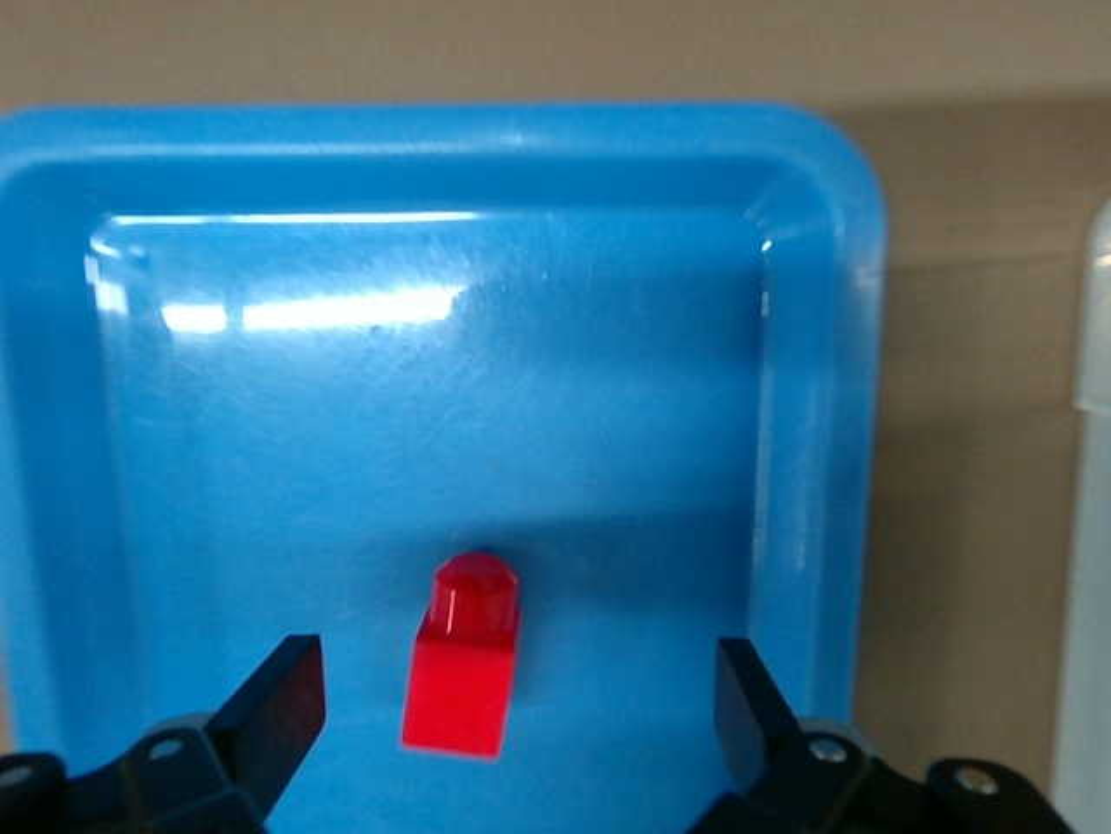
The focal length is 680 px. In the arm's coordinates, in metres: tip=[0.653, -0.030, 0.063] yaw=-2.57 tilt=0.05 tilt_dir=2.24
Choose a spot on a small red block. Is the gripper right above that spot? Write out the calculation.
Small red block: pixel (464, 650)
Going straight down, the gripper lands at: (529, 582)
Gap right in the image ≈ -0.018 m
Gap up in the image ≈ -0.008 m
Image right, in the arm's axes = (cos(yaw), sin(yaw)) = (cos(-2.57), sin(-2.57)) = (-0.841, -0.541)
Image up, in the arm's axes = (-sin(yaw), cos(yaw)) = (0.541, -0.841)
Move = gap right × image right + gap up × image up = -0.018 × (-0.841, -0.541) + (-0.008) × (0.541, -0.841) = (0.011, 0.016) m
New position = tip + move = (0.653, -0.030) + (0.011, 0.016) = (0.664, -0.014) m
Distance to move = √(0.011² + 0.016²) = 0.019 m
Lined up (within 0.02 m)? 0.019 < 0.02, so yes
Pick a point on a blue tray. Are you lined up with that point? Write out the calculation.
Blue tray: pixel (325, 351)
Going straight down, the gripper lands at: (529, 582)
Gap right in the image ≈ -0.063 m
Gap up in the image ≈ 0.079 m
Image right, in the arm's axes = (cos(yaw), sin(yaw)) = (cos(-2.57), sin(-2.57)) = (-0.841, -0.541)
Image up, in the arm's axes = (-sin(yaw), cos(yaw)) = (0.541, -0.841)
Move = gap right × image right + gap up × image up = -0.063 × (-0.841, -0.541) + 0.079 × (0.541, -0.841) = (0.096, -0.032) m
New position = tip + move = (0.653, -0.030) + (0.096, -0.032) = (0.749, -0.062) m
Distance to move = √(0.096² + (-0.032)²) = 0.101 m
Lined up (within 0.02 m)? 0.101 ≥ 0.02, so no
